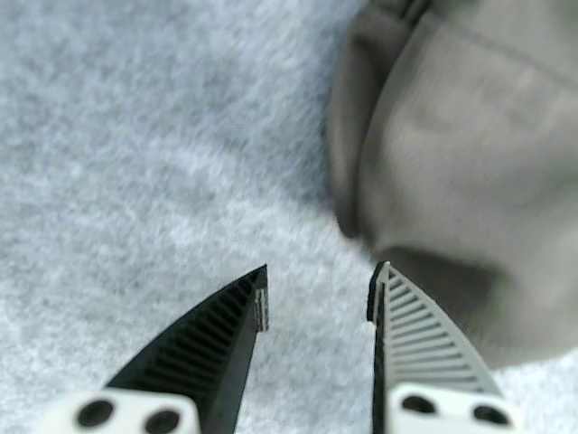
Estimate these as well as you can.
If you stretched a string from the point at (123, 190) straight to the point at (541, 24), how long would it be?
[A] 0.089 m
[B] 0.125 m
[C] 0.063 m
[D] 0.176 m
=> B
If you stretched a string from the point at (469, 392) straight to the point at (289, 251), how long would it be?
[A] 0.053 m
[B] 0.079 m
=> B
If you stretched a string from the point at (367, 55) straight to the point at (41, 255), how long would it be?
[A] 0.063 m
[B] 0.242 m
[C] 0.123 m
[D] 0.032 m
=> C
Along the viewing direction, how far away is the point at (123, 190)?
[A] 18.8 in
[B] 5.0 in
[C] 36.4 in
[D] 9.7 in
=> B
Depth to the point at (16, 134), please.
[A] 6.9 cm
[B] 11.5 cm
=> B
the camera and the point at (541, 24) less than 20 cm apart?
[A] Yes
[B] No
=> A
